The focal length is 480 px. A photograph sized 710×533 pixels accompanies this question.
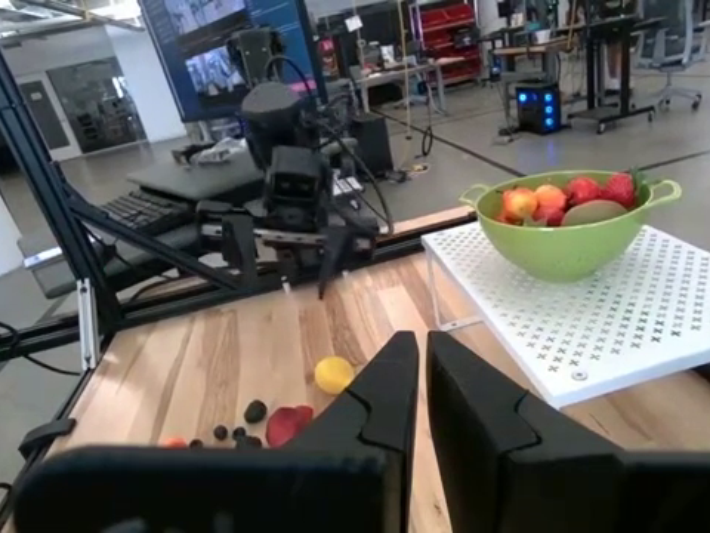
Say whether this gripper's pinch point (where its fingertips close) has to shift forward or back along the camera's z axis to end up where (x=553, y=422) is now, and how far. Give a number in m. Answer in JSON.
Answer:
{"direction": "back", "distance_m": 0.044}

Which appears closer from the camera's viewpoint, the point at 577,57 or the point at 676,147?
the point at 676,147

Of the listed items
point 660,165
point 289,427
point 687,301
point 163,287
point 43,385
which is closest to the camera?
point 687,301

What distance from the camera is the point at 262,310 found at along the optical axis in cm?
81.9

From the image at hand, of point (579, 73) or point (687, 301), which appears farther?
point (579, 73)

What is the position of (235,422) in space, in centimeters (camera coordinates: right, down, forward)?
(-13.9, 18.3, 57.1)

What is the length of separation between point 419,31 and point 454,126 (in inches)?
39.72

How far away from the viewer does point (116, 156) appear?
180.86 inches

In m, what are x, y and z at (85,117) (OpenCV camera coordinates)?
(-2.461, -1.359, 4.507)

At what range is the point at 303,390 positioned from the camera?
1.967 feet

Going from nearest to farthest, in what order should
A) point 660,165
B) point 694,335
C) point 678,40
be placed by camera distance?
point 694,335, point 660,165, point 678,40

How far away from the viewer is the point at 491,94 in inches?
217.88

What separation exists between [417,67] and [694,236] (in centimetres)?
323.9

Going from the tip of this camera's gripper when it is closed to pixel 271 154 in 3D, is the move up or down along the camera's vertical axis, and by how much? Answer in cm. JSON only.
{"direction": "up", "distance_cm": 13.7}

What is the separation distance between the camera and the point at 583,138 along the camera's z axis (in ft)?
13.02

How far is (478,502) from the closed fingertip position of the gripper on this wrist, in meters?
0.04

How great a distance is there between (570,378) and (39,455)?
2.009ft

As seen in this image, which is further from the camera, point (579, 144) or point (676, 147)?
point (579, 144)

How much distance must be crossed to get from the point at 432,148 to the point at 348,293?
402.6 cm

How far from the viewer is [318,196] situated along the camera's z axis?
48.7 centimetres

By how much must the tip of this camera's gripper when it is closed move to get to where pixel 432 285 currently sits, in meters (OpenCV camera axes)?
(0.095, 0.007, 0.574)

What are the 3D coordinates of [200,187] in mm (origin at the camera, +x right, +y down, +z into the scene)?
(-354, -182, 1129)

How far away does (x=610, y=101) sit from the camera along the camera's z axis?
13.713ft

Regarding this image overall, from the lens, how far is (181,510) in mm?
38

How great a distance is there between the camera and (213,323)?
2.655ft

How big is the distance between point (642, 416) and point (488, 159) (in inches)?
146.98

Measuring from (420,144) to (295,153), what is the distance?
438.7cm
